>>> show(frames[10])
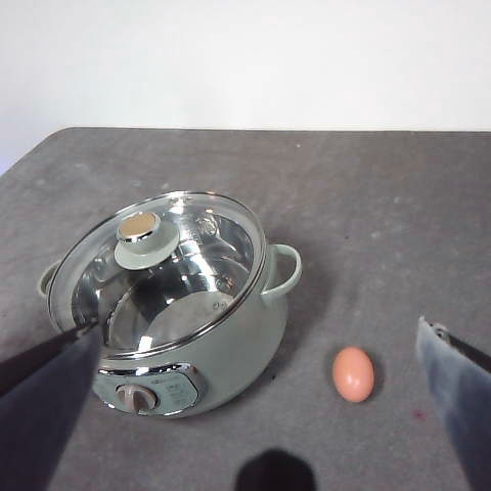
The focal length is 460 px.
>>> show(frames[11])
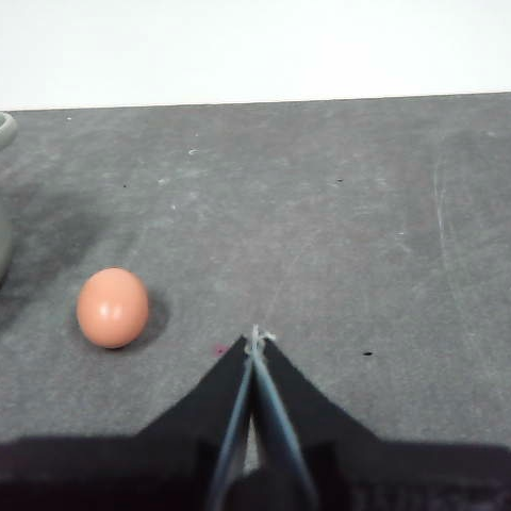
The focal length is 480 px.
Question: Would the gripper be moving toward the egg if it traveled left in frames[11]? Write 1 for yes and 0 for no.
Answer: 1

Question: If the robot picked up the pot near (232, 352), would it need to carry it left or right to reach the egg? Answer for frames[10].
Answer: Right

